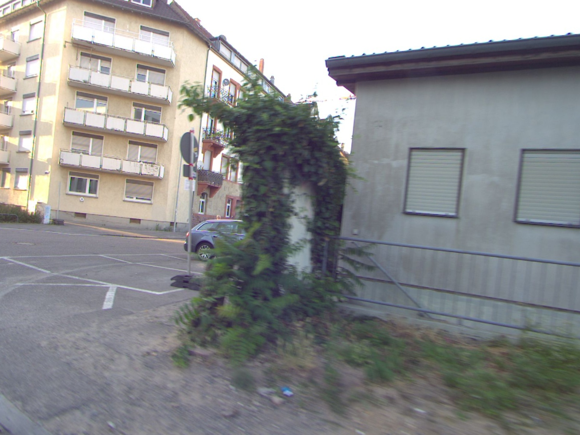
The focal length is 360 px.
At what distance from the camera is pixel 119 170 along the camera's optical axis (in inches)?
991

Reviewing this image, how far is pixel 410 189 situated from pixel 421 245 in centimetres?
88

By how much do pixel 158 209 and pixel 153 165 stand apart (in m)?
3.27

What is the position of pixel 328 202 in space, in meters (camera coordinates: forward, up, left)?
(5.02, 0.21, -0.54)

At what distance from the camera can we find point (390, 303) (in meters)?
5.81

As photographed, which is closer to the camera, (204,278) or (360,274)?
(360,274)

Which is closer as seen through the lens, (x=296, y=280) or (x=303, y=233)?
(x=296, y=280)

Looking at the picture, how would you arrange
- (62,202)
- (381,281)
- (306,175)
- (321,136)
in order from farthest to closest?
(62,202) → (381,281) → (306,175) → (321,136)

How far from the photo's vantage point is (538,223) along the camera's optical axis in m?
5.17

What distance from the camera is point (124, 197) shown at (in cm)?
2636

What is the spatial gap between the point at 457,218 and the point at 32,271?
325 inches

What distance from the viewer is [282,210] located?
3900mm

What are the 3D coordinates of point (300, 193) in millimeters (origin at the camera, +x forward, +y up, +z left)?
(4427, 283, -125)

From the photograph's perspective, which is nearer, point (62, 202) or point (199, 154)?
point (199, 154)

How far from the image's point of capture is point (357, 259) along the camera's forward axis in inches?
209

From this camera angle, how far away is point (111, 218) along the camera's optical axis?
85.6 feet

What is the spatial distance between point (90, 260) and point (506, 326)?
9558mm

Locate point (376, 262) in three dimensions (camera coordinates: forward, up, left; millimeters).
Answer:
(5904, -712, -1395)

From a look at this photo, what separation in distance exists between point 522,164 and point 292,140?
3.66m

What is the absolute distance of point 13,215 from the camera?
767 inches

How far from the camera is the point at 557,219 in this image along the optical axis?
518 cm

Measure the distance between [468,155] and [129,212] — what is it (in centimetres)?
2563

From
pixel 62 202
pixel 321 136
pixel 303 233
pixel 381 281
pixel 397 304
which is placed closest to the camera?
pixel 321 136
